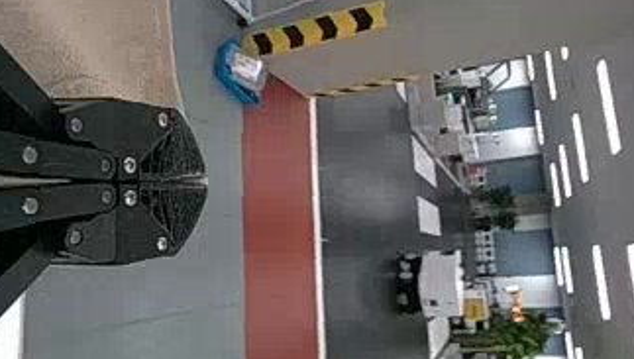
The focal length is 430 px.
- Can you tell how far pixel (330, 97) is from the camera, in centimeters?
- 347.2cm
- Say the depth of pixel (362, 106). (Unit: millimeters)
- 4275mm
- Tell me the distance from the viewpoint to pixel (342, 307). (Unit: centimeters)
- 322.0cm
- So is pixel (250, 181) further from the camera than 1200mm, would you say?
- Yep
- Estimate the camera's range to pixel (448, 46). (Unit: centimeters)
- 229.7cm
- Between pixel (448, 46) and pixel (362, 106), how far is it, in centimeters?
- 199.6cm
